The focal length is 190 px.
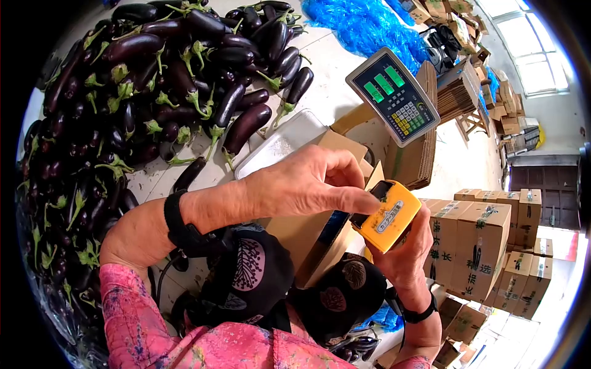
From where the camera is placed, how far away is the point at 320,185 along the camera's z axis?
0.562 feet

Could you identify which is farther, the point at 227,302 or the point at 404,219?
the point at 227,302

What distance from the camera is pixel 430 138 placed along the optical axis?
420mm

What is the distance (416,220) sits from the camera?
0.189 meters

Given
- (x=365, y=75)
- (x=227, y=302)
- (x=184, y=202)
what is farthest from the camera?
(x=365, y=75)

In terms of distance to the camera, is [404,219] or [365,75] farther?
[365,75]

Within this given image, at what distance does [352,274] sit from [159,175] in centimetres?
64.1

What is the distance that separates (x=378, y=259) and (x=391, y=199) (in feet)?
0.327

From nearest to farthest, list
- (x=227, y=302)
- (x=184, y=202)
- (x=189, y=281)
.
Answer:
(x=184, y=202), (x=227, y=302), (x=189, y=281)

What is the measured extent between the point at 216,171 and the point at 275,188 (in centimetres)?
49.0

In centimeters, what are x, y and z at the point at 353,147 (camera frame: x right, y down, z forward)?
(9.0, -7.8, 32.8)

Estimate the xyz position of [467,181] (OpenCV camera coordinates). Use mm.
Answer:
(1476, -84, 1232)

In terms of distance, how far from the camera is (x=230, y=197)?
0.519ft

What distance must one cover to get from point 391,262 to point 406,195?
0.338 ft

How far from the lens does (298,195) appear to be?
163 mm

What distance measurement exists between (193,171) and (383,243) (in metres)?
0.567

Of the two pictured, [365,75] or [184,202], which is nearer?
[184,202]

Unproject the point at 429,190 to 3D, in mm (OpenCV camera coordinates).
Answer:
(758, -3, 959)

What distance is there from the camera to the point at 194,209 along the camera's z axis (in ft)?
0.504

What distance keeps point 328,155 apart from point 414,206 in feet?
0.325

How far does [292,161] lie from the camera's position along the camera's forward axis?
0.568ft

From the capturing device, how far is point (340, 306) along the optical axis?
26.9cm

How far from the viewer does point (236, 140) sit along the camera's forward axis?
0.544 meters
